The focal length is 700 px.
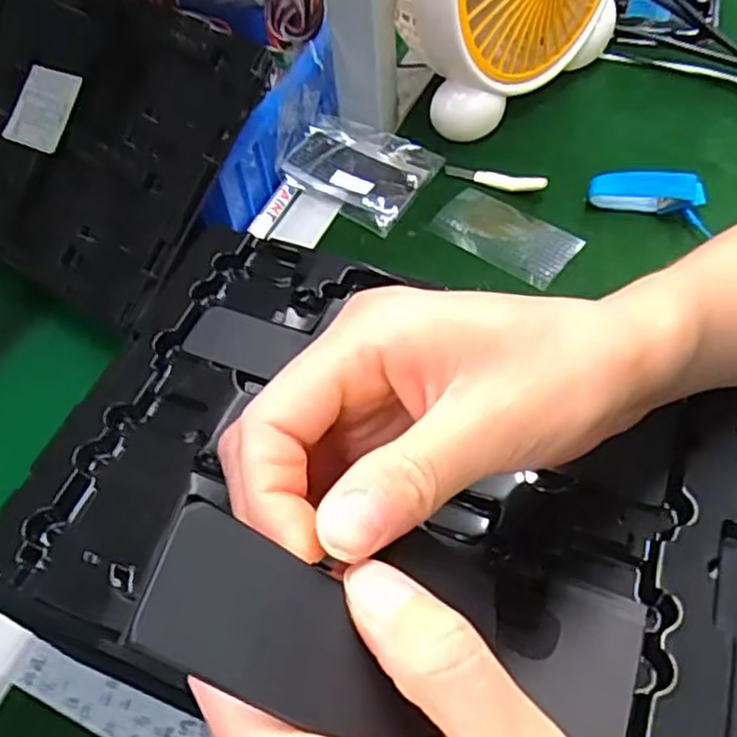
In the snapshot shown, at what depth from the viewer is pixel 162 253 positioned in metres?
0.48

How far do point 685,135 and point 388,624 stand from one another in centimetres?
56.4

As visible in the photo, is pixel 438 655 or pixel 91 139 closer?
pixel 438 655

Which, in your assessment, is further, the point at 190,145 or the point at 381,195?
the point at 381,195

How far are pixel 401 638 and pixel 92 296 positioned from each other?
1.353 feet

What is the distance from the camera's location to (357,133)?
0.60 metres

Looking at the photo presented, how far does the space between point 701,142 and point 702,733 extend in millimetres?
494

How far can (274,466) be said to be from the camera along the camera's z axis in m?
0.18

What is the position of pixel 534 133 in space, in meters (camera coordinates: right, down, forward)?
(0.139, -0.197, 0.582)

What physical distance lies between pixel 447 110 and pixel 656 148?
17.8cm

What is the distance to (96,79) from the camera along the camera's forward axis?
0.50 meters

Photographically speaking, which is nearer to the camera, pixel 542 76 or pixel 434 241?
pixel 434 241

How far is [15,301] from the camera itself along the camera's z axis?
20.67 inches

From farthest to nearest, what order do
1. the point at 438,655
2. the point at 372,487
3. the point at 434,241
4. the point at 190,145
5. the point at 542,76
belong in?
the point at 542,76 → the point at 434,241 → the point at 190,145 → the point at 372,487 → the point at 438,655

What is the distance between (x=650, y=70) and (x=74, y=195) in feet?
1.70

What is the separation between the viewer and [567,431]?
189mm

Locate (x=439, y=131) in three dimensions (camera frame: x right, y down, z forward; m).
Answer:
(0.060, -0.202, 0.589)

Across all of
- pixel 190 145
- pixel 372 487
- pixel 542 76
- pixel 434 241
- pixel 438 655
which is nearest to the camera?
pixel 438 655

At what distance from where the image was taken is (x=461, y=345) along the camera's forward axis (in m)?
0.19

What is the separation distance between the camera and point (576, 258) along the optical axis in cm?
52.2

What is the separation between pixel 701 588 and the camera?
265mm

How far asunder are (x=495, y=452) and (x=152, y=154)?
15.78 inches

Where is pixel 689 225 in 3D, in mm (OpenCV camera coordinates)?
(239, -107, 522)
